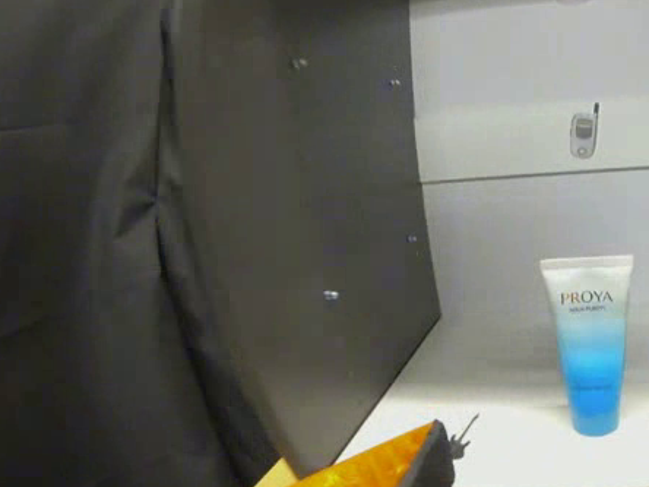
At what distance from the camera does the cabinet located at (295, 120) appear? Answer in a sentence.
=> The depth is 289 mm.
Say the depth of the surface at (219, 448). Answer in a sentence.
=> It's roughly 971 mm from the lens.
Is the surface at (380, 73) nearer the camera than the surface at (486, 287), or is it the reverse? Answer in a sentence.
=> The nearer one is the surface at (380, 73).
